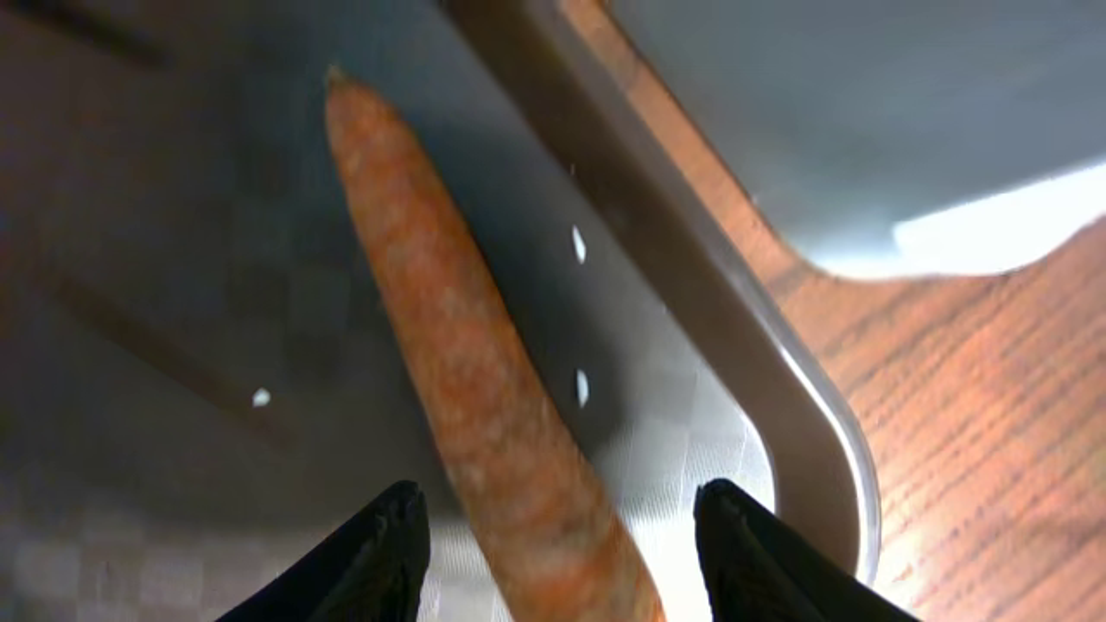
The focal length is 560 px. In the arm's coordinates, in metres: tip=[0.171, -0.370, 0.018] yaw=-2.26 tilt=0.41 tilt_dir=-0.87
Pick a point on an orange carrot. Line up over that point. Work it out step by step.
Orange carrot: at (467, 361)
Where the gripper would land: (551, 510)
Error right in the image ≈ -0.014 m
Error up in the image ≈ 0.025 m
Image right, in the arm's axes = (cos(yaw), sin(yaw)) = (cos(-2.26), sin(-2.26)) = (-0.636, -0.772)
Image up, in the arm's axes = (-sin(yaw), cos(yaw)) = (0.772, -0.636)
Move = error right × image right + error up × image up = -0.014 × (-0.636, -0.772) + 0.025 × (0.772, -0.636) = (0.028, -0.005) m
New position = tip + move = (0.171, -0.370) + (0.028, -0.005) = (0.199, -0.375) m
Distance to move = √(0.028² + (-0.005)²) = 0.028 m
Lined up before the move (within 0.02 m)? 0.028 ≥ 0.02, so no
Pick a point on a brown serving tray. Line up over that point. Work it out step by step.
Brown serving tray: at (726, 361)
Where the gripper would land: (551, 510)
Error right in the image ≈ 0.038 m
Error up in the image ≈ 0.023 m
Image right, in the arm's axes = (cos(yaw), sin(yaw)) = (cos(-2.26), sin(-2.26)) = (-0.636, -0.772)
Image up, in the arm's axes = (-sin(yaw), cos(yaw)) = (0.772, -0.636)
Move = error right × image right + error up × image up = 0.038 × (-0.636, -0.772) + 0.023 × (0.772, -0.636) = (-0.006, -0.044) m
New position = tip + move = (0.171, -0.370) + (-0.006, -0.044) = (0.165, -0.414) m
Distance to move = √((-0.006)² + (-0.044)²) = 0.044 m
Lined up before the move (within 0.02 m)? 0.044 ≥ 0.02, so no
